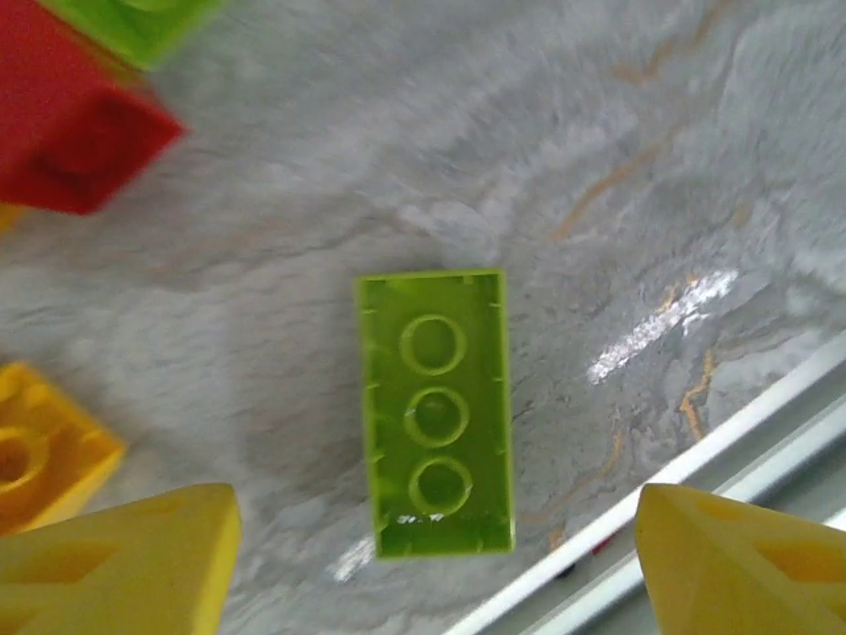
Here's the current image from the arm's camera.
If a crop mistakenly cut the yellow lego at pixel (60, 457) out of the photo, which half was removed, left or right?
Answer:
Left
A vertical partition drawn in the image halfway between the yellow lego at pixel (60, 457) and the green lego at pixel (436, 404) splits the picture in two. Which part holds the yellow lego at pixel (60, 457): left or right?
Answer:
Left
Two claims: the green lego at pixel (436, 404) is to the left of the red lego at pixel (81, 132), or the green lego at pixel (436, 404) is to the right of the red lego at pixel (81, 132), from the camera's view. Which direction appears in the false claim: right or left?
Answer:
Left
If this image were split down the middle into two tiles, which tile would lack the red lego at pixel (81, 132), left or right?
Answer:
Right
